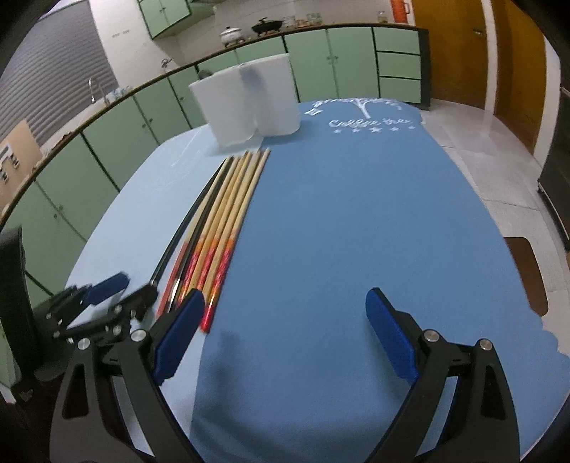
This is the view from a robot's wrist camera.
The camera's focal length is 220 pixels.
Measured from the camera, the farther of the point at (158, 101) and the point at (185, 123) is the point at (185, 123).
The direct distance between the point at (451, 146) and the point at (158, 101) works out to 2168 millimeters.
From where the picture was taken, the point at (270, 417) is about 92 millimeters away.
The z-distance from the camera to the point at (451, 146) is 1012 millimeters.
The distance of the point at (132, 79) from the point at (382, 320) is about 2590 millimeters.
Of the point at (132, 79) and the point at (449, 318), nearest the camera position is the point at (449, 318).
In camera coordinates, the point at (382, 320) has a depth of 91 millimeters.
